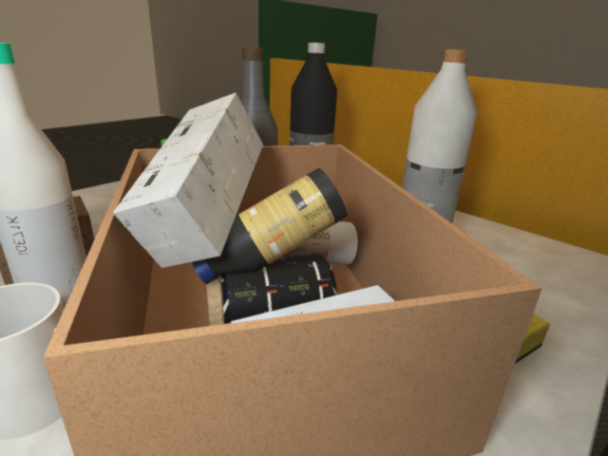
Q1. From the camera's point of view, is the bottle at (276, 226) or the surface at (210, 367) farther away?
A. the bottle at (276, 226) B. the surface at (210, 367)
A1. A

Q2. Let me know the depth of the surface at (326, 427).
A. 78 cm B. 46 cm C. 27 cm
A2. C

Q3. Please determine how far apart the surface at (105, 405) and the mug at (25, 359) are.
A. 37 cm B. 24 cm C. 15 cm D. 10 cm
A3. C

